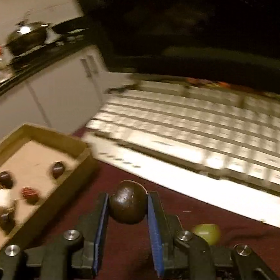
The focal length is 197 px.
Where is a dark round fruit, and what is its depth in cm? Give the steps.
Pixel: (127, 202)
Edge pixels: (127, 224), (129, 180)
Span in the image = √((129 - 127)² + (224 - 180)²) = 44 px
Actual span ≈ 2.7 cm
Distance = focal length × actual span / span in the image = 197 × 2.7 / 44 = 12.1 cm
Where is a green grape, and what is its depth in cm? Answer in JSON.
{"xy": [207, 232], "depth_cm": 14.4}
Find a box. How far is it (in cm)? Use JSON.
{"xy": [61, 194], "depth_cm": 21.1}
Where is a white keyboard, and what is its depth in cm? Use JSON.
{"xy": [240, 142], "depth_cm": 19.2}
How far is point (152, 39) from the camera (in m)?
0.28
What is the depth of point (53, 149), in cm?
31.6
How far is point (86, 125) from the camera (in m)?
0.35
